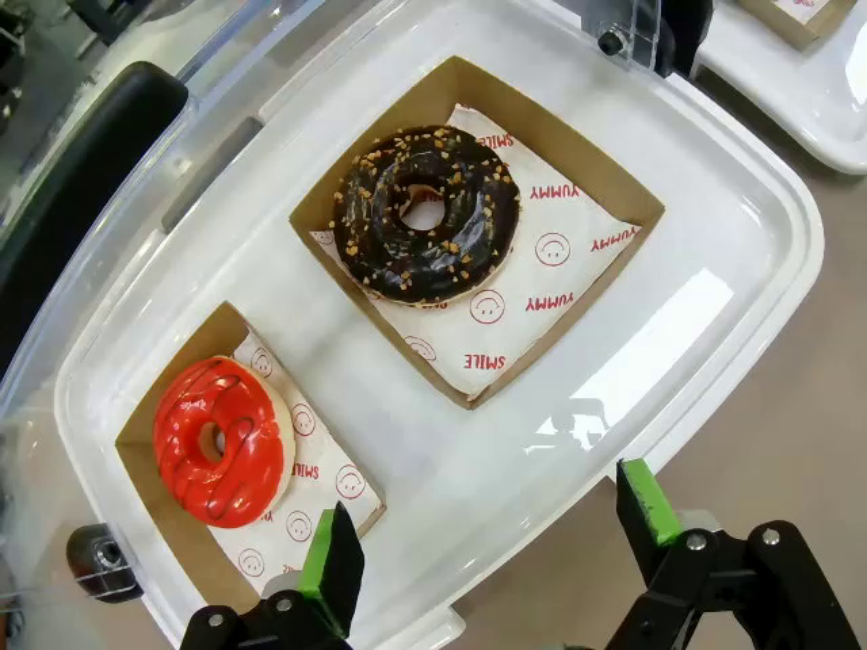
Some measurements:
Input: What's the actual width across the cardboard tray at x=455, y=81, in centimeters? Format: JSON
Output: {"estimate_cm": 14.6}
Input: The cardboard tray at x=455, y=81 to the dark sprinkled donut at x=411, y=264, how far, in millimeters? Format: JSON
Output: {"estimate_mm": 113}
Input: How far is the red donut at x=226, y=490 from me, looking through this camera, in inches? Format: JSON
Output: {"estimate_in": 9.3}
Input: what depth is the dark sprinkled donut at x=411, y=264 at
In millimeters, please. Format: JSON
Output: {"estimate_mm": 230}
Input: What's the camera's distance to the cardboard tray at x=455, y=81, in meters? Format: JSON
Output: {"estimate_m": 0.252}
